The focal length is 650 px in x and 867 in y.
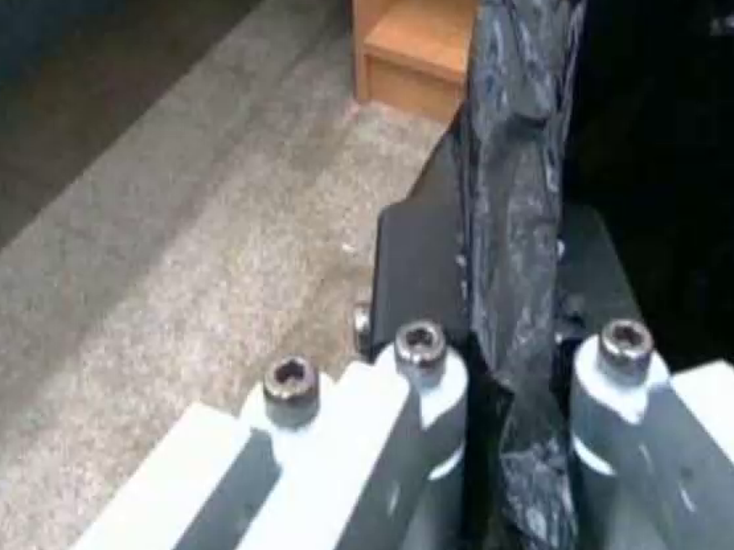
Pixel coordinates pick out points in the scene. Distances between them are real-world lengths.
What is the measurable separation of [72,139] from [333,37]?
34.2cm

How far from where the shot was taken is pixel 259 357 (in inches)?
22.70

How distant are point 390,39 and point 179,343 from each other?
0.355 m

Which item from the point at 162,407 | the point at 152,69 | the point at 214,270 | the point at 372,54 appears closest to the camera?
the point at 162,407

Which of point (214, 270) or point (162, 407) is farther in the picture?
point (214, 270)

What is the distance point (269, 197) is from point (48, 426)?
262 millimetres

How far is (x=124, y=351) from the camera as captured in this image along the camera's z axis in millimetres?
588

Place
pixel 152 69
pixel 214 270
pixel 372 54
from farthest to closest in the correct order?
pixel 152 69 → pixel 372 54 → pixel 214 270

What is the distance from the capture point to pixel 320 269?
63.6 centimetres

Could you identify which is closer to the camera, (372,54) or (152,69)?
(372,54)

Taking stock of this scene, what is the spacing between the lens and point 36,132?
784 mm

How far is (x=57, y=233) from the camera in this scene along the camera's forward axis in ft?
2.234

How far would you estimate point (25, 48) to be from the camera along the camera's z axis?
20.02 inches

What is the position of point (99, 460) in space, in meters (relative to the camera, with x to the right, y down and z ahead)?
(-0.204, 0.105, 0.526)

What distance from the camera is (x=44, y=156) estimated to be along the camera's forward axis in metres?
0.760

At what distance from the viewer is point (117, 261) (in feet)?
2.144

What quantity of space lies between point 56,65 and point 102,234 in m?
0.302

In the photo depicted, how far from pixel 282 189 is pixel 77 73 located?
34.9cm

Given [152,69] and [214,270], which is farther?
[152,69]

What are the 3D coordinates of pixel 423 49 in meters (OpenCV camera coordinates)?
(0.066, -0.195, 0.732)

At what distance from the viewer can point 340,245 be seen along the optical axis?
25.78 inches

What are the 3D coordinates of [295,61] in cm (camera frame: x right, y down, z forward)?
(-9.4, -21.4, 85.9)

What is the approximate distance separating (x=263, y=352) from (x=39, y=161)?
36.0 centimetres
